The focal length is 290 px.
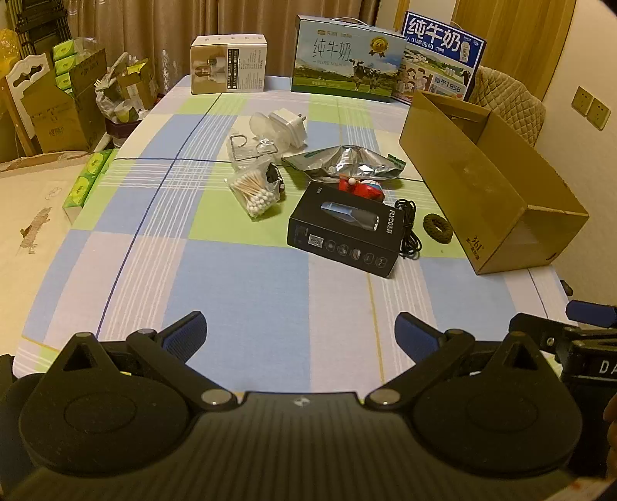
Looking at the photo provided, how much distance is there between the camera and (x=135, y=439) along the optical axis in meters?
0.04

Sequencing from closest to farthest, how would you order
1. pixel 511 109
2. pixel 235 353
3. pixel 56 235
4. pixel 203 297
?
pixel 235 353
pixel 203 297
pixel 56 235
pixel 511 109

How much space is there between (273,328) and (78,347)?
215 millimetres

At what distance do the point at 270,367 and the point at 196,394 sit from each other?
202 millimetres

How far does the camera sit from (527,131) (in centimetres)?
75.6

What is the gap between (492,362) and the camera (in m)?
0.07

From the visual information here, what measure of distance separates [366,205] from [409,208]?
3.50 inches

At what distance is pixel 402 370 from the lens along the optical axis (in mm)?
256

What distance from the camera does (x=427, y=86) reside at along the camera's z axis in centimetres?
65.0

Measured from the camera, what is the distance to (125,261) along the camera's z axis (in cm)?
29.8

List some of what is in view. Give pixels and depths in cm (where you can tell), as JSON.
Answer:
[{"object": "black razor box", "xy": [345, 231], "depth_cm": 30.7}, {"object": "wire hook", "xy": [247, 148]}, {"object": "small red toy", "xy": [363, 189], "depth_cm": 37.3}, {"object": "bench", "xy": [239, 278], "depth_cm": 30.6}, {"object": "white plug adapter", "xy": [291, 125], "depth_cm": 43.4}, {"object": "crumpled foil pouch", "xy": [347, 164], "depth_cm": 42.5}]

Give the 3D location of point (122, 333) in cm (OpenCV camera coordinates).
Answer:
(-18.2, 8.9, 24.3)

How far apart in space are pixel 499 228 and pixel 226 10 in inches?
60.83

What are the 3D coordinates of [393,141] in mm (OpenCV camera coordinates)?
(190, -217, 554)

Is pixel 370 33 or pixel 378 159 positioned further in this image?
pixel 370 33

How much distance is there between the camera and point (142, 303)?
0.27 m

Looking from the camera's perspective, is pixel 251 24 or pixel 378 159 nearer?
pixel 378 159

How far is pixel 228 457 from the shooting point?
4.2 cm
